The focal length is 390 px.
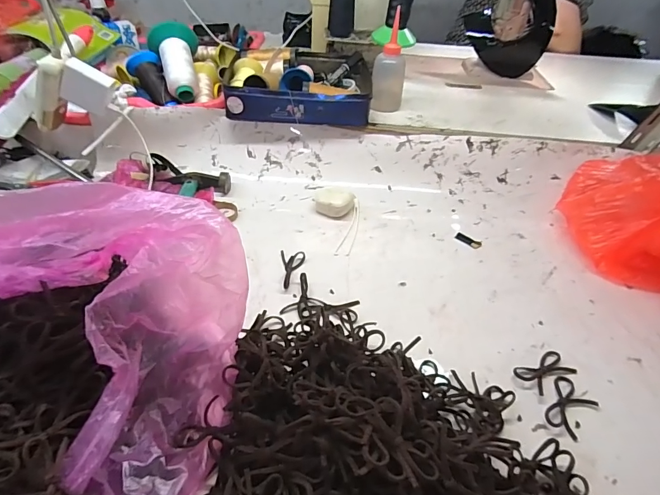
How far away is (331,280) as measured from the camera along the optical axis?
54.4 centimetres

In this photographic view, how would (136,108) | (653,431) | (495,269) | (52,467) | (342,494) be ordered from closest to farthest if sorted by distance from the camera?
(52,467) < (342,494) < (653,431) < (495,269) < (136,108)

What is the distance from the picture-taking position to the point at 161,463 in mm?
320

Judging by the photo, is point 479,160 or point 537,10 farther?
point 537,10

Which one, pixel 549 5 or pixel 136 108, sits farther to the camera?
pixel 549 5

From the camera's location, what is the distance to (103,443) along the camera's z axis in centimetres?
30.3

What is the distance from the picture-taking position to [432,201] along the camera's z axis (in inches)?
27.19

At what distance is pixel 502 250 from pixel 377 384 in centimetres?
35.5

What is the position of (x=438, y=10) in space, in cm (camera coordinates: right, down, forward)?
(48.8, -106.5, 172.8)

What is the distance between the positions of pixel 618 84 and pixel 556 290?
85.6 centimetres

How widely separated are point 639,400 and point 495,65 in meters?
0.742

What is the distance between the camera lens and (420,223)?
649 millimetres

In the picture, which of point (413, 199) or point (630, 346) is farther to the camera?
point (413, 199)

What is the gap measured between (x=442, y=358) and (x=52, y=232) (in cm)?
41.5

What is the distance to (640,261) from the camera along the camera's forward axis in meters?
0.555

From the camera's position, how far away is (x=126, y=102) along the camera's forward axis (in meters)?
0.660

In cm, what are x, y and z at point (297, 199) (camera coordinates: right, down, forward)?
(-5.6, -8.5, 67.8)

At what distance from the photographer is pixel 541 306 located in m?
0.534

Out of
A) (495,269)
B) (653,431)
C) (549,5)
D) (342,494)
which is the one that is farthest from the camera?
(549,5)

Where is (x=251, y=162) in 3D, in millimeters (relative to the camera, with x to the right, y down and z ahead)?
(-142, -155, 702)

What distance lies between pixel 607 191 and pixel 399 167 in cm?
31.7

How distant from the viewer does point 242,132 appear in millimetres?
696

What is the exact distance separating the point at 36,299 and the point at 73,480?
16.0cm
